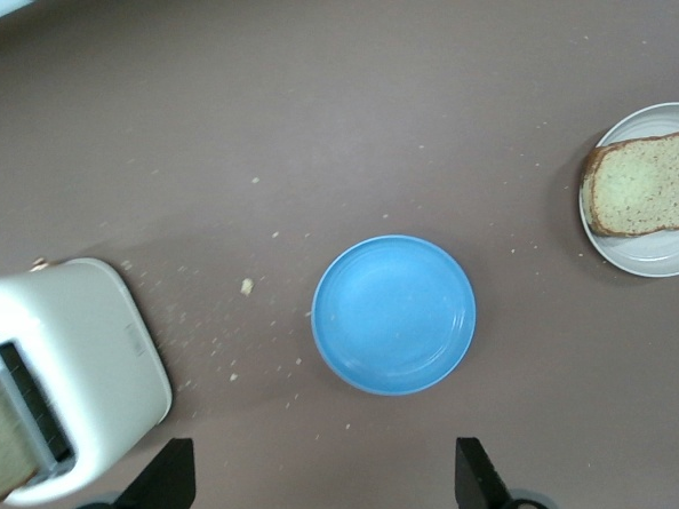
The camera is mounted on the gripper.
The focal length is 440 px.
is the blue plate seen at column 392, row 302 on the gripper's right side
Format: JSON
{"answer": true}
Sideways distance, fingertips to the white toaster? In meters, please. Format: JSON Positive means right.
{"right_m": -0.27}
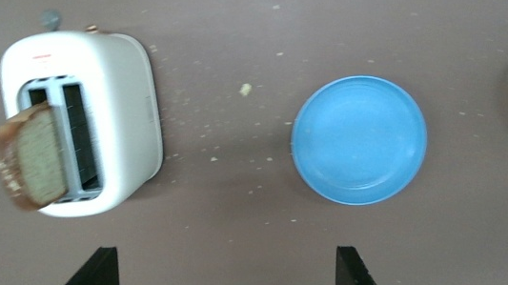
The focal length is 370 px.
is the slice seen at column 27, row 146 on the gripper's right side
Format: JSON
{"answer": false}
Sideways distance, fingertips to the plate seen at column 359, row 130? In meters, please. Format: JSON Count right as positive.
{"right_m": 0.18}
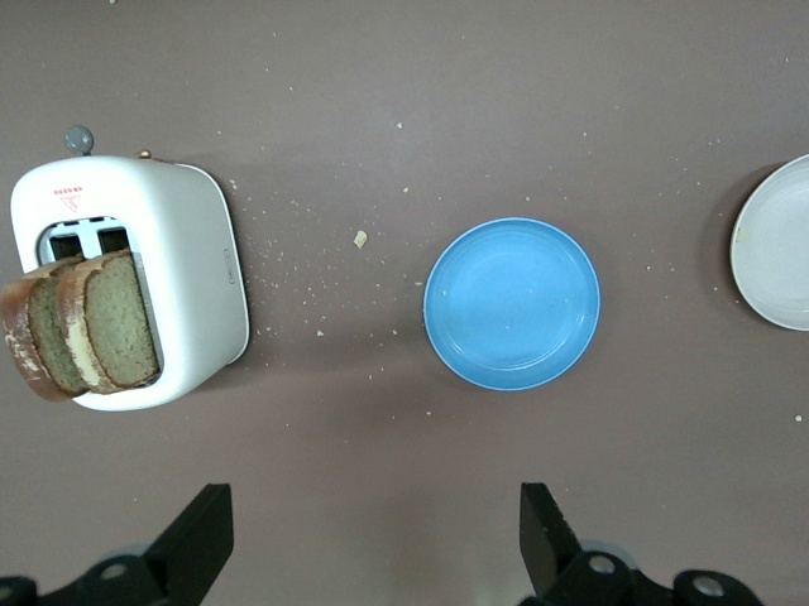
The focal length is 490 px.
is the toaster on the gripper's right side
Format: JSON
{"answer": false}
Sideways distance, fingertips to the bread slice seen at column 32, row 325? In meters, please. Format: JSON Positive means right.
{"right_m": -0.26}
